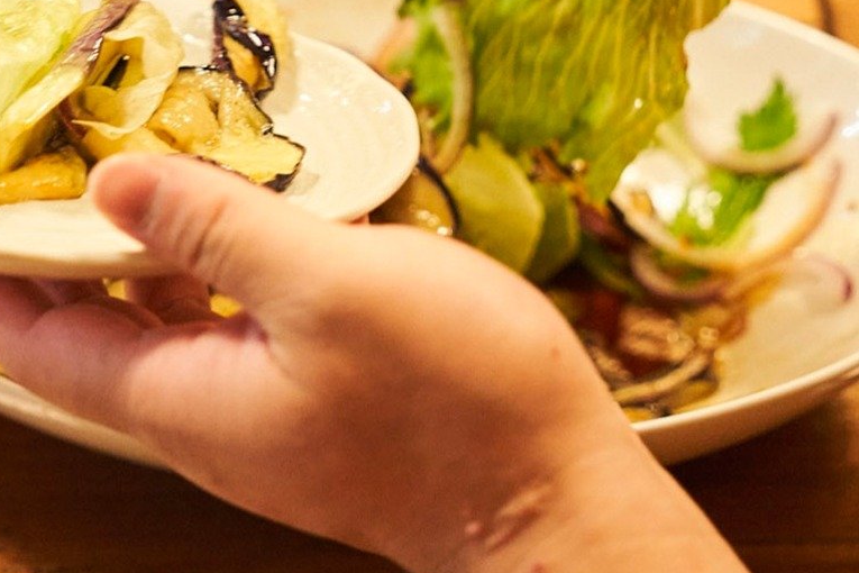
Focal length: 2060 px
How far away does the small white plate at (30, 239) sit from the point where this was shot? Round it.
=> 42 centimeters or so.
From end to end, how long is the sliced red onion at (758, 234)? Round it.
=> close to 6 centimeters
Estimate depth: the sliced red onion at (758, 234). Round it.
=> That's 58 centimeters.
